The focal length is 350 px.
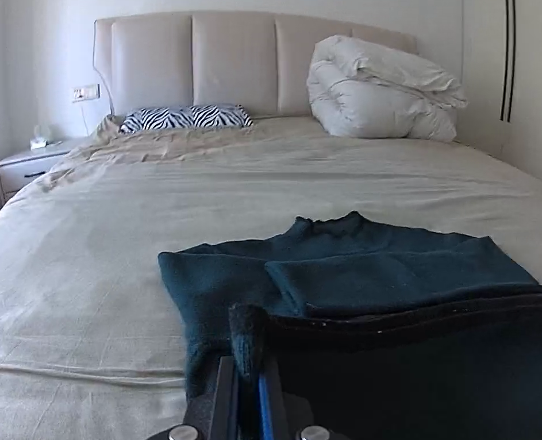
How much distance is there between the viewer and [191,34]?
5.973 ft

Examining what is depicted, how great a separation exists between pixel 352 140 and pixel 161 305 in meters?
1.156

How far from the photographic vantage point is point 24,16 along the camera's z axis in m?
1.724

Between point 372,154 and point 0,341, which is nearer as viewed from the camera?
point 0,341

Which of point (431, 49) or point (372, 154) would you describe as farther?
point (431, 49)

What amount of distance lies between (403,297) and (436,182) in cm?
58.4

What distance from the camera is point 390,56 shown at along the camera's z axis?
135.1 centimetres

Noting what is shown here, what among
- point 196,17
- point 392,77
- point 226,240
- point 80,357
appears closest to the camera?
point 80,357

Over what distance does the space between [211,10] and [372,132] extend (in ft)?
4.205

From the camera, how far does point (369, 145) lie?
1230 mm

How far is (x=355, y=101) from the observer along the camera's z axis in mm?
1370

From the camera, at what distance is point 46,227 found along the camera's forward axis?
1.617ft

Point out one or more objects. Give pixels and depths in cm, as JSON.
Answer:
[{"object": "dark teal knit sweater", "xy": [360, 274], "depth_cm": 39.0}, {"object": "nightstand", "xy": [32, 162], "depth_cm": 150.3}, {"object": "padded headboard", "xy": [233, 56], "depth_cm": 183.9}, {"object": "folded white duvet", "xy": [383, 96], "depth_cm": 133.8}, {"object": "beige bed sheet", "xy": [43, 280], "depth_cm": 34.9}, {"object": "zebra-print pillow", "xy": [187, 118], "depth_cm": 159.9}]

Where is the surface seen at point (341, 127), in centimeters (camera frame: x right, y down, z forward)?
(29.8, -39.5, 144.8)

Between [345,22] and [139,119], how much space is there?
1335mm

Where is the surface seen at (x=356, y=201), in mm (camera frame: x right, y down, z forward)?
(162, -38, 657)

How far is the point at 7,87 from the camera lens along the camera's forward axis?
1847 mm

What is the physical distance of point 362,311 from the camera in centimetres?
31.6
